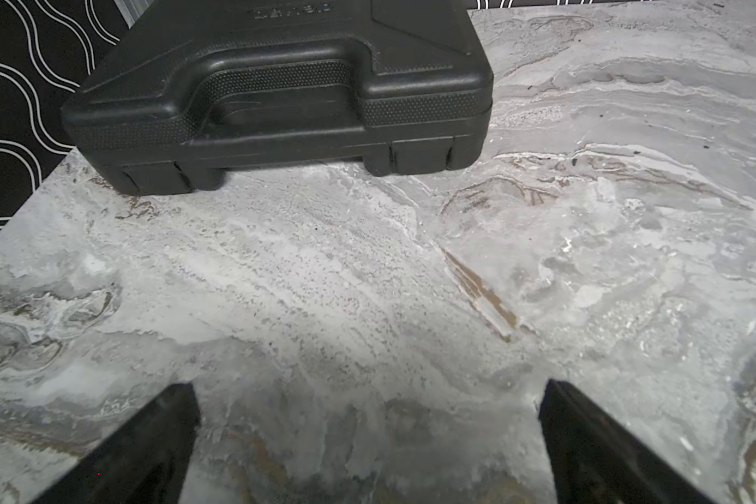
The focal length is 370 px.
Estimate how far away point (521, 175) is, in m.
0.218
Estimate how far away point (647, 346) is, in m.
0.151
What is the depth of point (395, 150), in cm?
20.2
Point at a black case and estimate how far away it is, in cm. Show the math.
Pixel: (319, 60)
Endpoints: (67, 101), (485, 55)
Size in pixels = sqrt((485 - 67)^2 + (101 - 55)^2) = 421 px
True size ≈ 23.3 cm
Distance = focal length * true size / size in pixels = 370 * 23.3 / 421 = 20.5 cm
